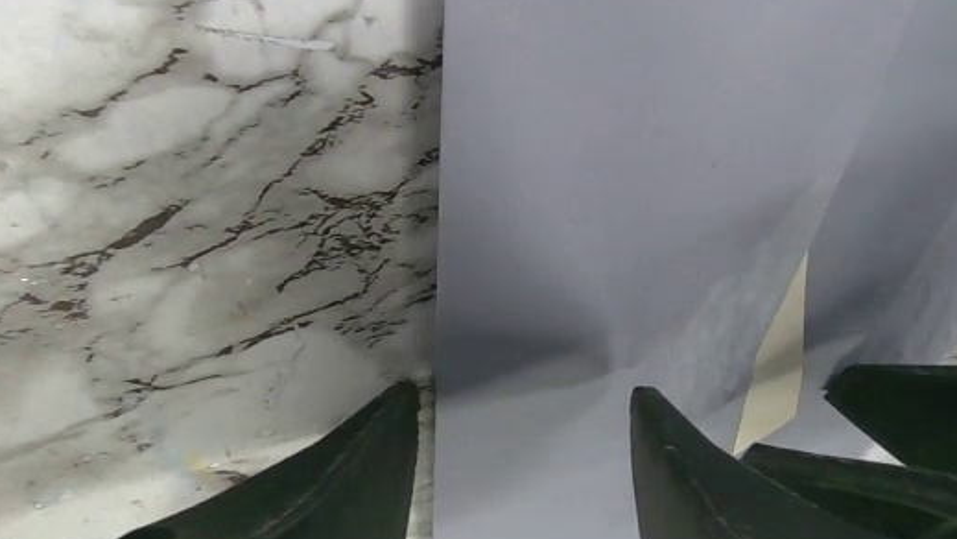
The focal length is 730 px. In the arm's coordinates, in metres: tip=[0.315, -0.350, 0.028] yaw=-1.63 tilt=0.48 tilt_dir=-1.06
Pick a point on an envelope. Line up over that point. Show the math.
Envelope: at (740, 80)
Spot straight below the gripper: (504, 368)
Error right in the image ≈ 0.050 m
Error up in the image ≈ 0.057 m
Image right, in the arm's axes = (cos(yaw), sin(yaw)) = (cos(-1.63), sin(-1.63)) = (-0.059, -0.998)
Image up, in the arm's axes = (-sin(yaw), cos(yaw)) = (0.998, -0.059)
Move = error right × image right + error up × image up = 0.050 × (-0.059, -0.998) + 0.057 × (0.998, -0.059) = (0.054, -0.053) m
New position = tip + move = (0.315, -0.350) + (0.054, -0.053) = (0.369, -0.403) m
Distance to move = √(0.054² + (-0.053)²) = 0.076 m
Lined up before moving (within 0.02 m)? 0.076 ≥ 0.02, so no
